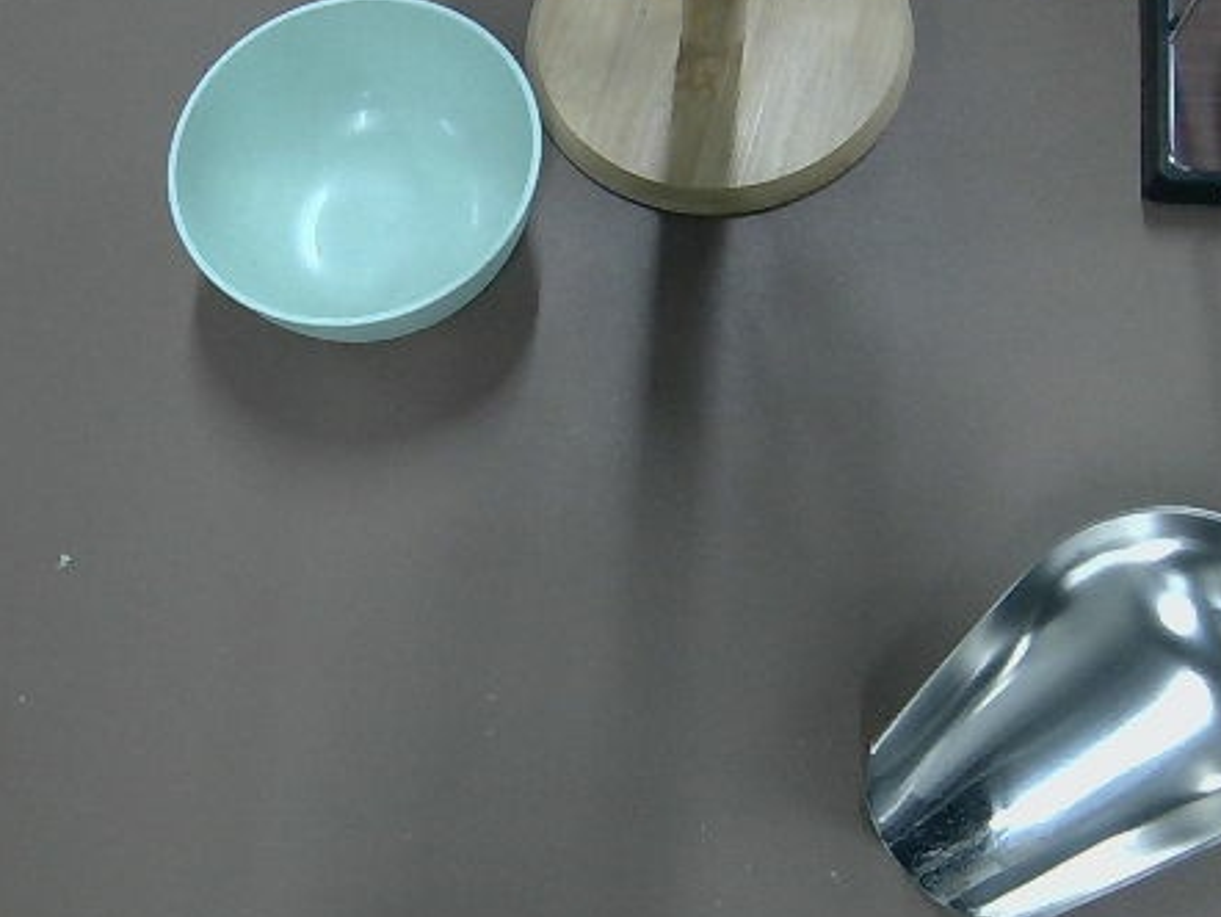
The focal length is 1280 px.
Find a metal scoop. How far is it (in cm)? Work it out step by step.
Location: (1153, 694)
Edge pixels: (1076, 533), (1215, 840)
Span in the image = √((1215 - 1076)² + (840 - 533)²) = 337 px
True span ≈ 9.9 cm
Depth = focal length × true span / span in the image = 1280 × 9.9 / 337 = 37.6 cm
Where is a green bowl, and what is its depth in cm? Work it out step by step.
Location: (354, 156)
Edge pixels: (169, 167), (537, 167)
Span in the image = 537 - 169 = 368 px
True span ≈ 13.2 cm
Depth = focal length × true span / span in the image = 1280 × 13.2 / 368 = 45.9 cm
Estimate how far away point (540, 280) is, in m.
0.49
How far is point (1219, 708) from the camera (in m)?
0.40
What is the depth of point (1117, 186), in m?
0.48
